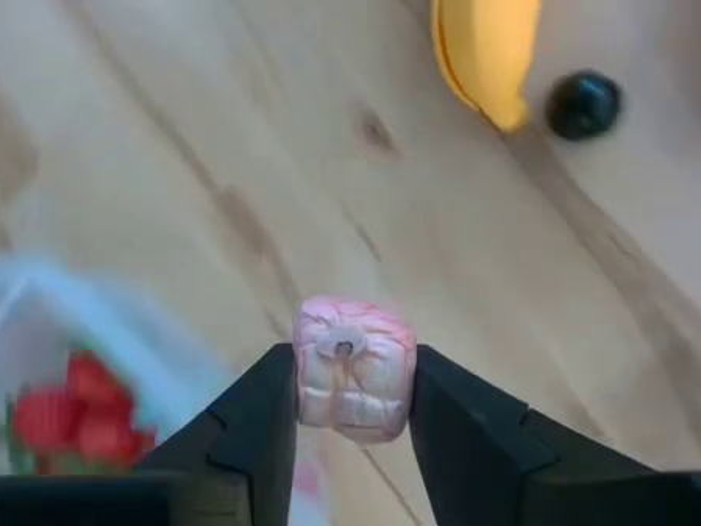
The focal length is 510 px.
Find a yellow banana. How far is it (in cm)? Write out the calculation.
Pixel: (481, 28)
Edge pixels: (441, 65), (528, 65)
Apparent size = 528 − 441 = 87 px
Physical size ≈ 2.9 cm
Depth = focal length × physical size / apparent size = 510 × 2.9 / 87 = 17.0 cm
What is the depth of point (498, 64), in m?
0.163
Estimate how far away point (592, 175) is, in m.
0.182
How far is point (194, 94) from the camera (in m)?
0.215
